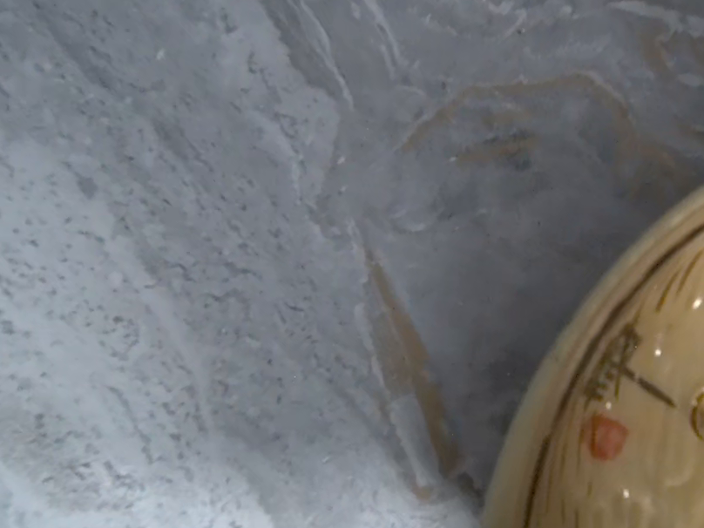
dist the surface at [83, 345] to the surface at [233, 331] in cm? ~3.1 cm
Which of these is closer to the viewer: the surface at [83, 345] or the surface at [693, 282]? the surface at [693, 282]
What's the camera depth reading for the surface at [386, 118] in cm? ~13.1 cm
Report the point-to-point distance between the surface at [386, 118] and the surface at [698, 214]. Measure in cm. ~7.0 cm
the surface at [698, 214] or the surface at [233, 331] nearer to camera the surface at [698, 214]
